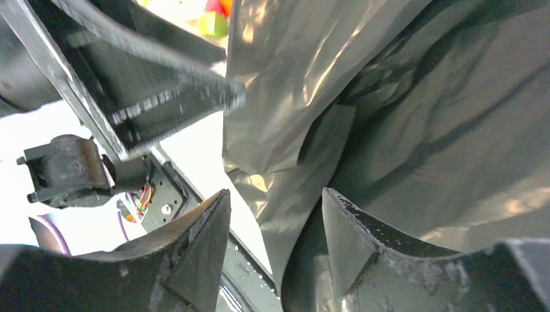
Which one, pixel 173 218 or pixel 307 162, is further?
pixel 173 218

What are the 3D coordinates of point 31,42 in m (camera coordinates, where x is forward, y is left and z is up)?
(0.121, 0.107, 0.051)

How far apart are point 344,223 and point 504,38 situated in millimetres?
252

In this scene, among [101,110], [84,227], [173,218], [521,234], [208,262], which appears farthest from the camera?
[84,227]

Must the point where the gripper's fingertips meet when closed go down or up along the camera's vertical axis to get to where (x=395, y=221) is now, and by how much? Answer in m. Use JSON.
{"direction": "down", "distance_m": 0.045}

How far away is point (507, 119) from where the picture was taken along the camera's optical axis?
237 mm

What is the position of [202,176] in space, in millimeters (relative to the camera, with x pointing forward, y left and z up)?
(402, 108, -25)

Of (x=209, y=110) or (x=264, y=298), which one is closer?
(x=209, y=110)

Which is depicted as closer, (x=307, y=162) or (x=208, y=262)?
(x=208, y=262)

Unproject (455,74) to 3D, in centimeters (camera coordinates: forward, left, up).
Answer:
(25.3, -16.2, 7.7)

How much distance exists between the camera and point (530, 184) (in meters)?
0.233

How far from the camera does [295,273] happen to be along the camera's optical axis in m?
0.340

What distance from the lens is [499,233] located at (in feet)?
0.803

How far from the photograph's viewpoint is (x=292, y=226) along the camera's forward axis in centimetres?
33.4

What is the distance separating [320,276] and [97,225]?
1.438 feet

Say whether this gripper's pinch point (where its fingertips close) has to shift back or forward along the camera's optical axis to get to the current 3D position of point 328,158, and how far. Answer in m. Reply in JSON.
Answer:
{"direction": "forward", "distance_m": 0.160}

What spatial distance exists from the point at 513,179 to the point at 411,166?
0.080 metres

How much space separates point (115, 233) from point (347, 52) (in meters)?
0.492

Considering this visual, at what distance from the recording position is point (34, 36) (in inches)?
4.66

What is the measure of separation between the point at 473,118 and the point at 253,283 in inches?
12.30

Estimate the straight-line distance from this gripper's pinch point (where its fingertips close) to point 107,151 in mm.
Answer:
94

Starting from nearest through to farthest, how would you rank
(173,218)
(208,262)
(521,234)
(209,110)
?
(208,262)
(209,110)
(521,234)
(173,218)

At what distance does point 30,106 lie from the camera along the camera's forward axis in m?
0.172

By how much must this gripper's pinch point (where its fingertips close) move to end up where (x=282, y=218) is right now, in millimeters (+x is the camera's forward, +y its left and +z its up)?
(192, -7, -54)

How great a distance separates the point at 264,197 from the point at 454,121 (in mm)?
213

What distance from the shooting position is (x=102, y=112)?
0.140 m

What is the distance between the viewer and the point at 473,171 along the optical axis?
0.251 meters
